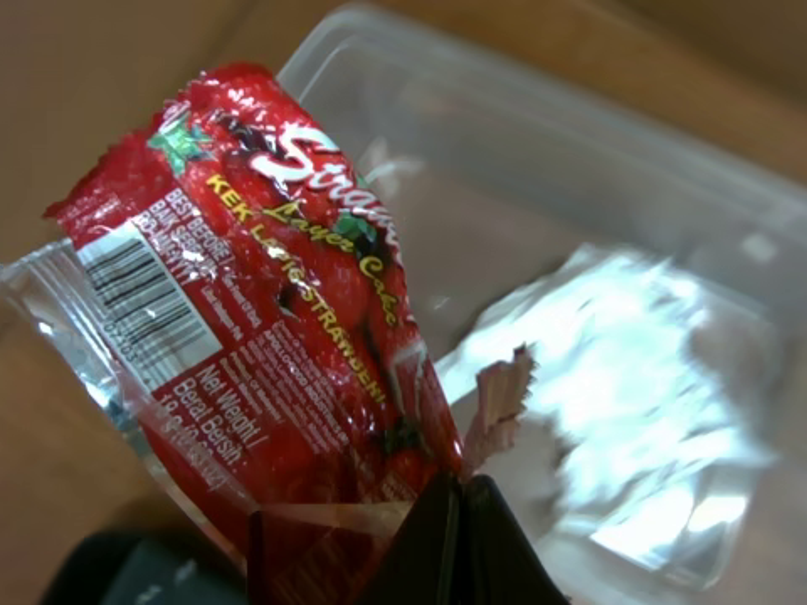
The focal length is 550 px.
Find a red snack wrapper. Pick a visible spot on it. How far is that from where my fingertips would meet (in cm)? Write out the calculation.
Where the fingertips would meet: pixel (456, 496), depth ~ 9.5 cm
Red snack wrapper: pixel (222, 220), depth ~ 11.8 cm
Forward = object depth - fingertip depth = 11.8 - 9.5 = 2.3 cm
Right of the fingertips ~ -5.1 cm
Down from the fingertips ~ -5.2 cm
Total distance = sqrt(forward**2 + right**2 + down**2) = sqrt(2.3**2 + (-5.1)**2 + (-5.2)**2) = 7.6 cm
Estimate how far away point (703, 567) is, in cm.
29.2
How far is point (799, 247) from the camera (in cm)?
33.1
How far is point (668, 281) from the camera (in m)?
0.316
